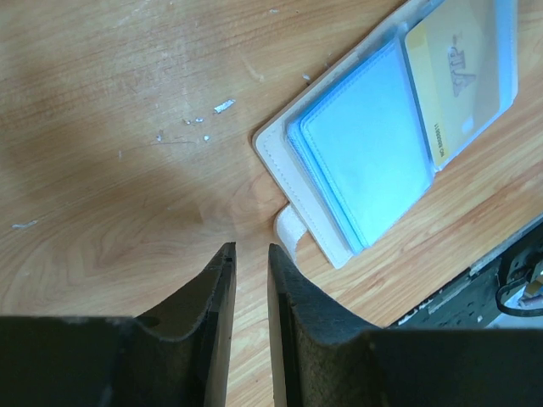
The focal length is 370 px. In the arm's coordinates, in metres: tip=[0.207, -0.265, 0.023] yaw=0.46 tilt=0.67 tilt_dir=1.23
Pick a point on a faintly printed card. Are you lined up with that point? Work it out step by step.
Faintly printed card: pixel (450, 41)
Going straight down, the gripper lands at: (231, 231)
Offset right in the image ≈ 0.113 m
Offset up in the image ≈ 0.079 m
Image right, in the arm's axes = (cos(yaw), sin(yaw)) = (cos(0.46), sin(0.46)) = (0.896, 0.444)
Image up, in the arm's axes = (-sin(yaw), cos(yaw)) = (-0.444, 0.896)
Move = offset right * image right + offset up * image up = 0.113 * (0.896, 0.444) + 0.079 * (-0.444, 0.896) = (0.066, 0.121) m
New position = tip + move = (0.207, -0.265) + (0.066, 0.121) = (0.273, -0.144) m
Distance to move = sqrt(0.066^2 + 0.121^2) = 0.138 m
Lined up (within 0.02 m)? 0.138 >= 0.02, so no
